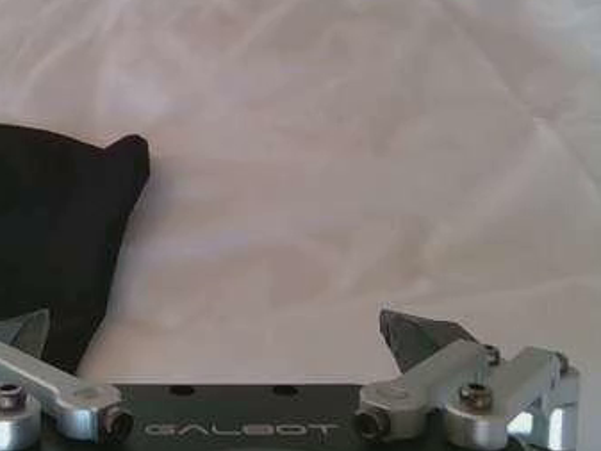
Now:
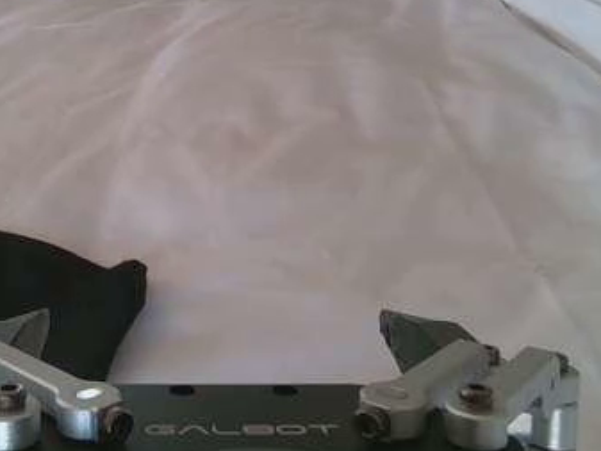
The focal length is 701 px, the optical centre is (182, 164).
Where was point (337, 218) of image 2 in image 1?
[332, 83]
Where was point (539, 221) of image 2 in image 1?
[532, 69]
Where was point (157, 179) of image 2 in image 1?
[146, 62]
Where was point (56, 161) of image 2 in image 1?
[40, 55]
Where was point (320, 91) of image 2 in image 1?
out of view
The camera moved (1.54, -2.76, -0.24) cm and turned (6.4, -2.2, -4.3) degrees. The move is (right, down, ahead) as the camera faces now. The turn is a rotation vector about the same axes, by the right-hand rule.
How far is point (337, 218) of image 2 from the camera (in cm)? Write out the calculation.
Same point in image 1: (332, 83)
Lens distortion: small
Without the rotation = (332, 83) rotated by (-6.4, 2.2, 4.3) degrees = (362, 174)
Disparity in y = 174 - 218 = -44 px
Pixels from centre = 174 - 164 = 10 px
Depth = (focal length * move down - pixels from centre * move ahead) / disparity = (701 * (-2.76) - 10 * (-0.24)) / (-44) = (-1934.76 - (-2.4)) / (-44) = -1932.36 / (-44) = 43.9 cm
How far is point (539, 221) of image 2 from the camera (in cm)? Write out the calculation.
Same point in image 1: (532, 69)
Lens distortion: small
Without the rotation = (532, 69) rotated by (-6.4, 2.2, 4.3) degrees = (567, 174)
Disparity in y = 174 - 221 = -47 px
Pixels from centre = 174 - 164 = 10 px
Depth = (focal length * move down - pixels from centre * move ahead) / disparity = (701 * (-2.76) - 10 * (-0.24)) / (-47) = (-1934.76 - (-2.4)) / (-47) = -1932.36 / (-47) = 41.1 cm
